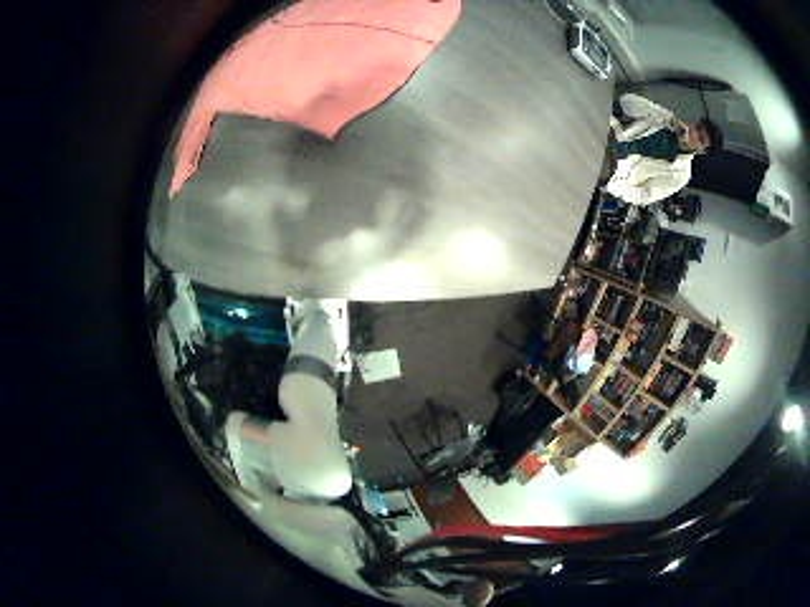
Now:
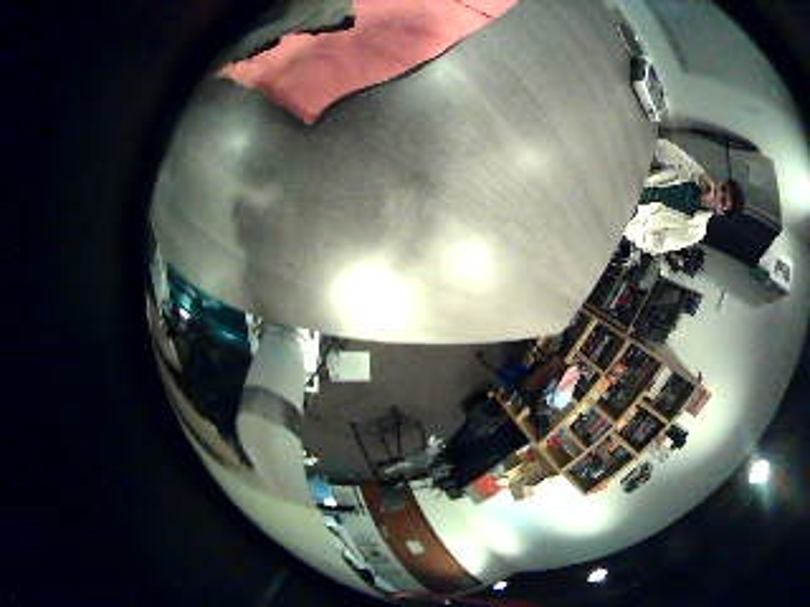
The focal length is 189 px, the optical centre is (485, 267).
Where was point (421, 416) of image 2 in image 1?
[456, 404]
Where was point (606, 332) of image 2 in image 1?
[618, 293]
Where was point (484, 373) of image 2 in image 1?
[509, 352]
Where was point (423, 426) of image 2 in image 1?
[460, 414]
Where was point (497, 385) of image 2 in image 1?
[523, 363]
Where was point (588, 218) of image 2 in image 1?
[546, 180]
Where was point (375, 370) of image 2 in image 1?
[404, 365]
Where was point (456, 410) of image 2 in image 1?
[489, 394]
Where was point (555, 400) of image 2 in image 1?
[578, 365]
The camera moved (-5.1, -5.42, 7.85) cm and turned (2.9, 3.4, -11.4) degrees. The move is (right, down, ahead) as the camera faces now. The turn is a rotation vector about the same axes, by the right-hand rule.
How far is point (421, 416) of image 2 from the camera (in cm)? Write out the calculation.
In image 1: (456, 404)
Lens distortion: too large to triangulate
Depth by eye ~ 150.6 cm
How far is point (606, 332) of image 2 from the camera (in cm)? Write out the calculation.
In image 1: (618, 293)
Lens distortion: too large to triangulate
Depth by eye ~ 165.3 cm
